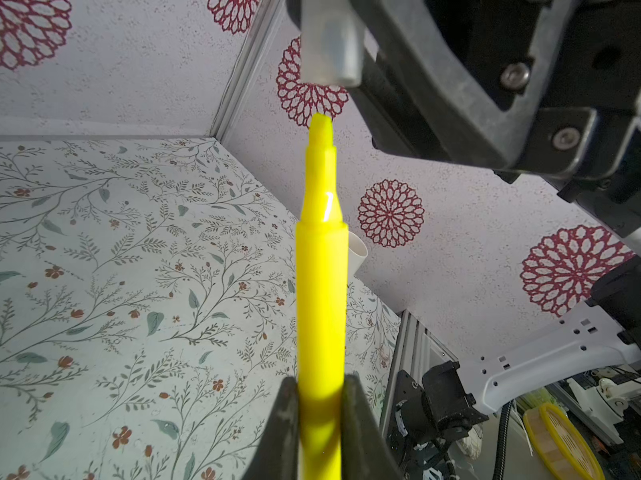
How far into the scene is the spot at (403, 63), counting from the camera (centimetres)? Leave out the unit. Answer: 7
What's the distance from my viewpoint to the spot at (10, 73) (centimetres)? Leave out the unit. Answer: 40
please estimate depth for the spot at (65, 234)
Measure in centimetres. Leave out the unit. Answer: 37
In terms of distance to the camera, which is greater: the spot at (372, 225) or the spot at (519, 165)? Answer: spot at (372, 225)
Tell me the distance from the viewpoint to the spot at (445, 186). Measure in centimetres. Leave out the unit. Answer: 63
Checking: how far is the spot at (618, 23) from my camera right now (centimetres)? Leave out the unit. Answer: 8
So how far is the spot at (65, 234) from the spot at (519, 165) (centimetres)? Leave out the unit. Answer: 50
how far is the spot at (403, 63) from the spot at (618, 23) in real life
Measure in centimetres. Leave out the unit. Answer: 7
